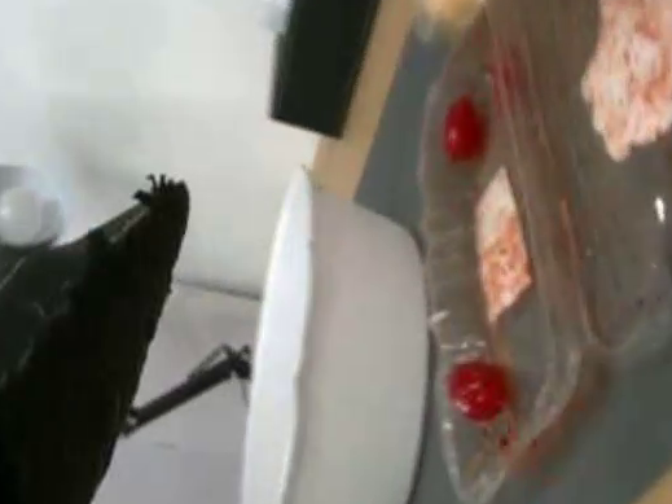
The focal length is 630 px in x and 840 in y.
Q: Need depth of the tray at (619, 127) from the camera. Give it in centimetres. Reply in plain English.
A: Close to 24.7 cm.
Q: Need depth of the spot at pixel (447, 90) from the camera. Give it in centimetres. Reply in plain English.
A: Close to 42.7 cm.
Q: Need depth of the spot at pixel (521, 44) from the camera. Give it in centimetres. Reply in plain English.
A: Close to 34.7 cm.
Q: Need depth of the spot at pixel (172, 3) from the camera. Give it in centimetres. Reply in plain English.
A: Close to 84.5 cm.
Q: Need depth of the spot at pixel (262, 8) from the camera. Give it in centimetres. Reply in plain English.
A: Close to 85.1 cm.
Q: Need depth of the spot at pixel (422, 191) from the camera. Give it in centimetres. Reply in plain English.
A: Close to 39.7 cm.
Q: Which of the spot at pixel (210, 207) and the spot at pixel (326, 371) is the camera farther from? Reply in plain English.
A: The spot at pixel (210, 207) is more distant.
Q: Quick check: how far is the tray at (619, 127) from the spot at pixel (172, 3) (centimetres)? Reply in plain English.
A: Roughly 71.5 cm.
